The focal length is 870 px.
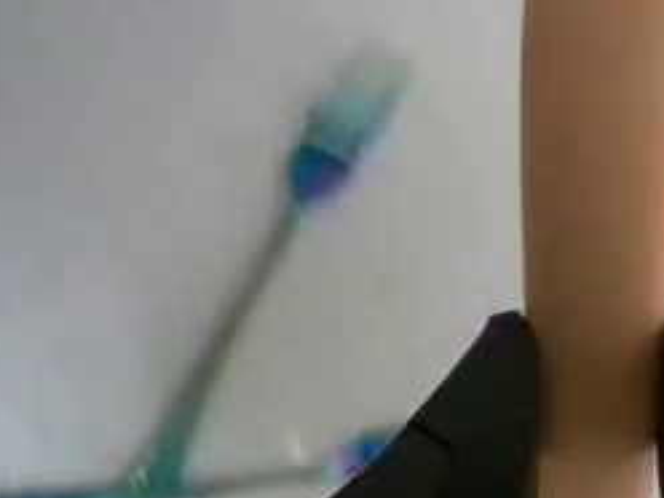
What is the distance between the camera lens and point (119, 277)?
13.43 inches

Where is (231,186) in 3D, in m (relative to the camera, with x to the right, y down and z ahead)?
(-0.036, -0.024, 0.352)

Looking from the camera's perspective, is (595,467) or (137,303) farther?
(137,303)

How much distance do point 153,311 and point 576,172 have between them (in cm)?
26.6

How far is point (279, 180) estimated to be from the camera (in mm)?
355

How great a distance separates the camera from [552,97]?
0.093m

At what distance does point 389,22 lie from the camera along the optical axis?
37.1cm

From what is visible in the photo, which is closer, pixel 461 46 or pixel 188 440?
pixel 188 440

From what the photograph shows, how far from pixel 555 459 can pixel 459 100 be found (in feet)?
0.938

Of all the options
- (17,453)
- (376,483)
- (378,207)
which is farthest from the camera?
(378,207)

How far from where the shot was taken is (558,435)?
102 millimetres

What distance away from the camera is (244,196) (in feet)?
1.155

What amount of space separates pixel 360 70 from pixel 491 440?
306 mm

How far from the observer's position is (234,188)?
352 mm

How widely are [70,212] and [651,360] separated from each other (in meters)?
0.277

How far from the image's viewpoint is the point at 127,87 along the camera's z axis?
1.144ft

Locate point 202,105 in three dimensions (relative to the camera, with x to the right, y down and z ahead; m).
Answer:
(-0.047, -0.055, 0.353)
